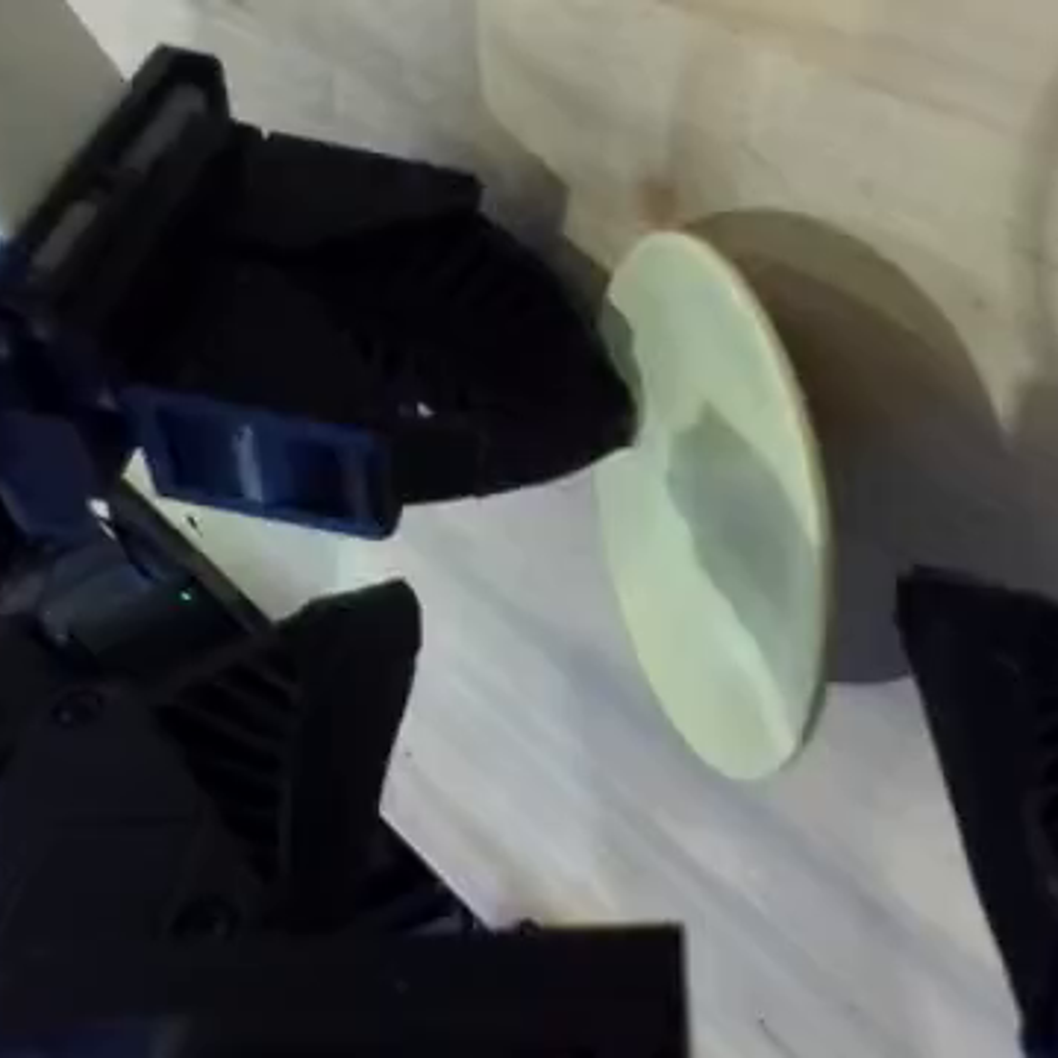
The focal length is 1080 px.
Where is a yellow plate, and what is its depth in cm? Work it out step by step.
Position in the image: (712, 495)
Edge pixels: (674, 232), (752, 776)
Apparent size = sqrt((752 - 674)^2 + (776 - 232)^2) = 550 px
True size ≈ 11.0 cm
Distance = focal length * true size / apparent size = 1080 * 11.0 / 550 = 21.6 cm
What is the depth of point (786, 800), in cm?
29.2
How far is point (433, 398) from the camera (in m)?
0.223
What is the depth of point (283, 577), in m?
0.473
